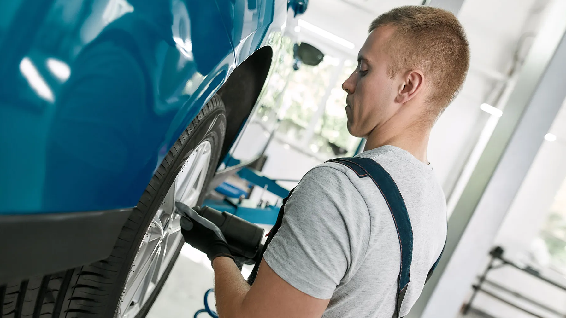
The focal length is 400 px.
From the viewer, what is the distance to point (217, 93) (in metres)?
1.18

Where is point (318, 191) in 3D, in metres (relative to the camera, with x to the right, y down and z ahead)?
(0.07, 0.06, 0.77)

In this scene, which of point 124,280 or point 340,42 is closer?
point 124,280

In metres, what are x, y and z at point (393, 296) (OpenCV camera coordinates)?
(0.24, 0.30, 0.87)

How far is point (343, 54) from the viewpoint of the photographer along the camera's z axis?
8.69 m

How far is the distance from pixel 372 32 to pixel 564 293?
758 cm

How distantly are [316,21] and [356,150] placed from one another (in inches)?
223

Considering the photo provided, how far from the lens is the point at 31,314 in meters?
0.94

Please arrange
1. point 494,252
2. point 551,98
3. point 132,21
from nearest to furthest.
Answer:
point 132,21 → point 551,98 → point 494,252

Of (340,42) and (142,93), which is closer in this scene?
(142,93)

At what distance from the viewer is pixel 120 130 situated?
70 centimetres

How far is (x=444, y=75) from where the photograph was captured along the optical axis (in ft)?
3.20

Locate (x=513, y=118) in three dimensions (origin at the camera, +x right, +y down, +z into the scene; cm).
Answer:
(153, -27, 269)

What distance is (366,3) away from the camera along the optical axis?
8207 mm

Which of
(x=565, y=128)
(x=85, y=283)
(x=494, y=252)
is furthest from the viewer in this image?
(x=565, y=128)

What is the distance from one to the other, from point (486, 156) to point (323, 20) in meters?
6.30

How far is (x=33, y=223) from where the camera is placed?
609mm

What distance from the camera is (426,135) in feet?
3.29

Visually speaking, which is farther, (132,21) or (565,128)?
(565,128)

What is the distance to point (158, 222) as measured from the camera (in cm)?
126

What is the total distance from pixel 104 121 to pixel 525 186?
315 inches

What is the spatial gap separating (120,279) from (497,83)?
8.72 metres

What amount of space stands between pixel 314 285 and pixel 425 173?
15.1 inches
